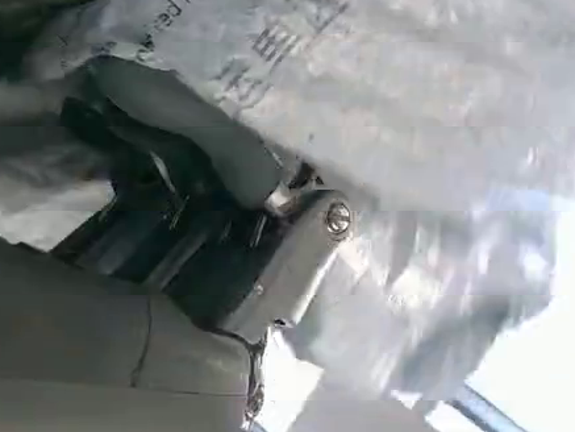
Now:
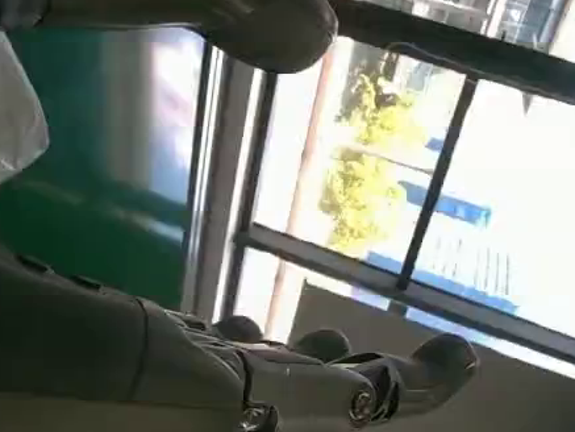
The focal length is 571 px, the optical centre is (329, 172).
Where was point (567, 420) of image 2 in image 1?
out of view
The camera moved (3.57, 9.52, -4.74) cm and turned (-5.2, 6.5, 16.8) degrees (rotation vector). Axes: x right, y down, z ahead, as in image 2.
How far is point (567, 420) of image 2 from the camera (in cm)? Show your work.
In image 1: out of view, so can't triangulate
Depth by eye ≈ 185.3 cm
